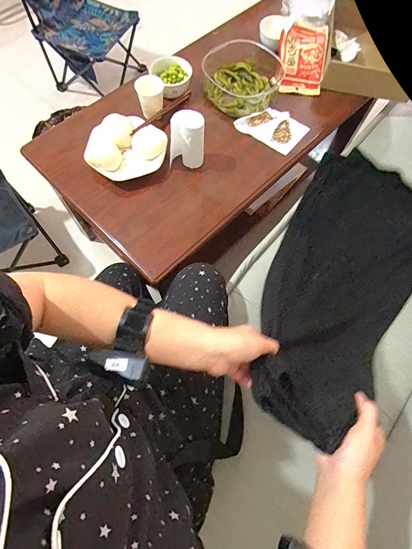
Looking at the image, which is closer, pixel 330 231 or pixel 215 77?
pixel 330 231

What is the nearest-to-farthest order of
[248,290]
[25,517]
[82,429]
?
[25,517], [82,429], [248,290]

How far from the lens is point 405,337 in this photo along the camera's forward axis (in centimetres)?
66.8

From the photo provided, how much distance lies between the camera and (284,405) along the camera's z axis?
360mm

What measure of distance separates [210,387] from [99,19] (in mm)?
1475

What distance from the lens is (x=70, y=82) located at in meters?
1.315

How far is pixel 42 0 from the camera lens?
3.658 ft

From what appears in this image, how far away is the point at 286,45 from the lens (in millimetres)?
861

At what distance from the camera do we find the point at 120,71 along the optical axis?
131.8 cm

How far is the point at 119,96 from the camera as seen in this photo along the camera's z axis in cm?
81.1

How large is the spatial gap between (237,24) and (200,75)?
28.0 cm

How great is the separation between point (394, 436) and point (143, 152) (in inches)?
32.96

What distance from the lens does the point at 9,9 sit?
4.789 ft

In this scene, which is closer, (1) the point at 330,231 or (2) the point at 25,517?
(2) the point at 25,517

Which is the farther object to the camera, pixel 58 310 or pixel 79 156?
pixel 79 156

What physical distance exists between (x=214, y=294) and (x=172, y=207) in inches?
10.27

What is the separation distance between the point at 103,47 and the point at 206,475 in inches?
60.40

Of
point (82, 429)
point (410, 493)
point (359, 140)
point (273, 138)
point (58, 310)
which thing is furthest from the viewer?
point (359, 140)

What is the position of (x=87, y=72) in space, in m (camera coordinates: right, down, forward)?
(-0.494, -0.842, 1.249)

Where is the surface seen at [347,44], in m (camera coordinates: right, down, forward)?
(0.421, -0.684, 0.891)

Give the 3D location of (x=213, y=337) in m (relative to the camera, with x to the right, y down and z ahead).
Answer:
(0.009, 0.077, 0.362)

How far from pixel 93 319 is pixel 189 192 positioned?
0.480 metres

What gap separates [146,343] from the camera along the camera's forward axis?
351mm
